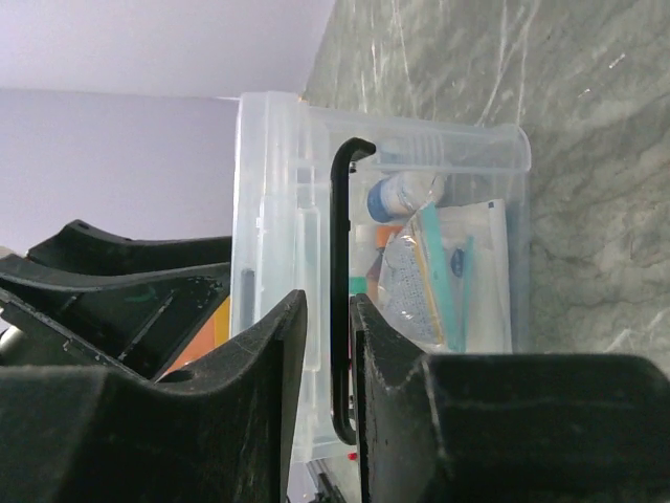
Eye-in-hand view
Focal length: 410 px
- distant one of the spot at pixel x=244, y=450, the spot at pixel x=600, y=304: spot at pixel x=600, y=304
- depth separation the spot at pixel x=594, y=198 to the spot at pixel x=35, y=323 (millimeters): 41
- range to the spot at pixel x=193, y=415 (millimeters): 46
